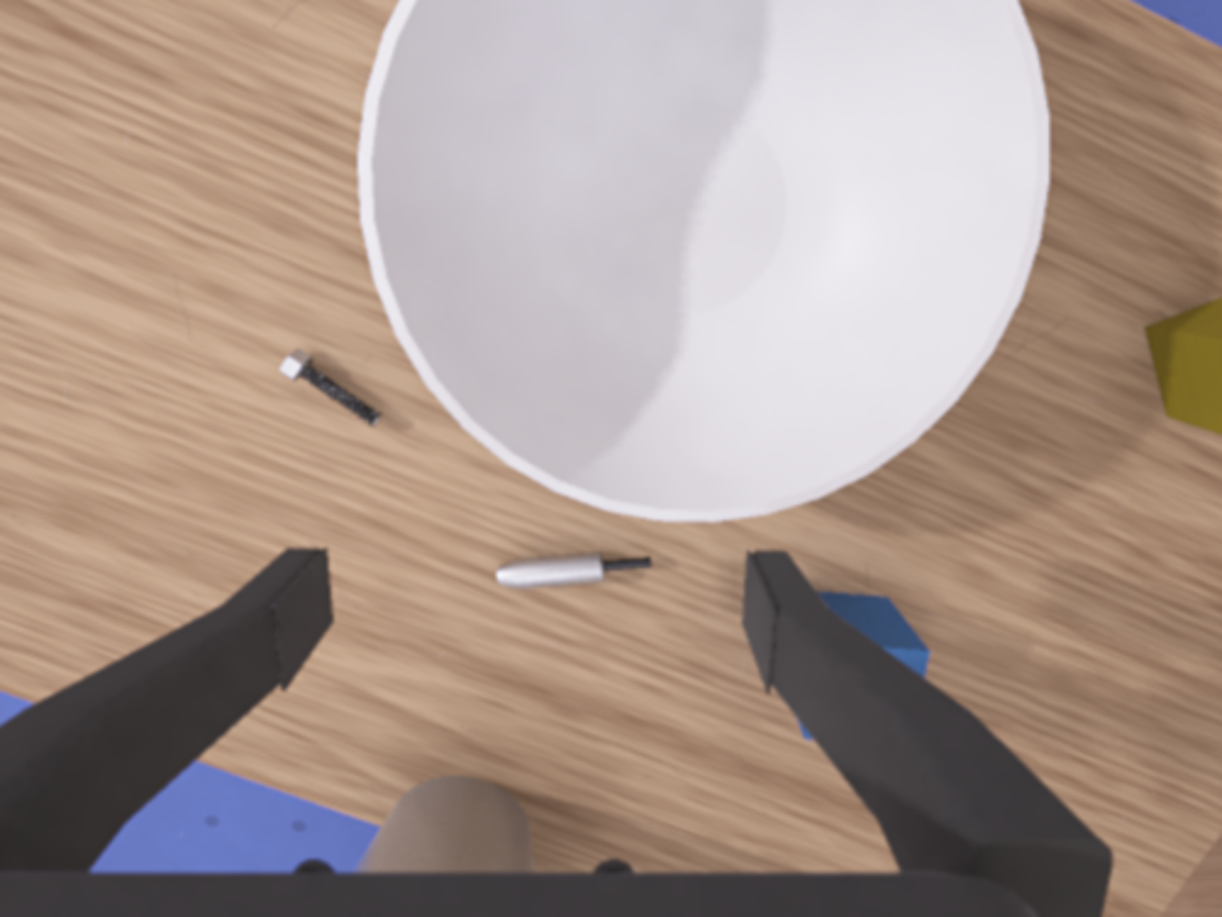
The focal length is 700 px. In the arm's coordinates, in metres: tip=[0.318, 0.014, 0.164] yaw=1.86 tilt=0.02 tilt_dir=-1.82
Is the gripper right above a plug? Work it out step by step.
Plug: pixel (562, 569)
Going straight down, the gripper lands at: (561, 477)
Error right in the image ≈ 0.001 m
Error up in the image ≈ -0.031 m
Image right, in the arm's axes = (cos(yaw), sin(yaw)) = (cos(1.86), sin(1.86)) = (-0.285, 0.958)
Image up, in the arm's axes = (-sin(yaw), cos(yaw)) = (-0.958, -0.285)
Move = error right × image right + error up × image up = 0.001 × (-0.285, 0.958) + (-0.031) × (-0.958, -0.285) = (0.029, 0.010) m
Goal = tip + move = (0.318, 0.014) + (0.029, 0.010) = (0.347, 0.024) m
Distance to move = √(0.029² + 0.010²) = 0.031 m
Lined up (within 0.02 m)? 0.031 ≥ 0.02, so no
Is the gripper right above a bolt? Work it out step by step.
Bolt: pixel (328, 386)
Going straight down, the gripper lands at: (561, 477)
Error right in the image ≈ -0.079 m
Error up in the image ≈ 0.034 m
Image right, in the arm's axes = (cos(yaw), sin(yaw)) = (cos(1.86), sin(1.86)) = (-0.285, 0.958)
Image up, in the arm's axes = (-sin(yaw), cos(yaw)) = (-0.958, -0.285)
Move = error right × image right + error up × image up = -0.079 × (-0.285, 0.958) + 0.034 × (-0.958, -0.285) = (-0.010, -0.085) m
Goal = tip + move = (0.318, 0.014) + (-0.010, -0.085) = (0.308, -0.071) m
Distance to move = √((-0.010)² + (-0.085)²) = 0.086 m
Lined up (within 0.02 m)? 0.086 ≥ 0.02, so no
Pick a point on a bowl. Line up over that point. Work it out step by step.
Bowl: pixel (703, 162)
Going straight down, the gripper lands at: (561, 477)
Error right in the image ≈ 0.046 m
Error up in the image ≈ 0.108 m
Image right, in the arm's axes = (cos(yaw), sin(yaw)) = (cos(1.86), sin(1.86)) = (-0.285, 0.958)
Image up, in the arm's axes = (-sin(yaw), cos(yaw)) = (-0.958, -0.285)
Move = error right × image right + error up × image up = 0.046 × (-0.285, 0.958) + 0.108 × (-0.958, -0.285) = (-0.117, 0.013) m
Goal = tip + move = (0.318, 0.014) + (-0.117, 0.013) = (0.201, 0.027) m
Distance to move = √((-0.117)² + 0.013²) = 0.118 m
Lined up already (within 0.02 m)? 0.118 ≥ 0.02, so no
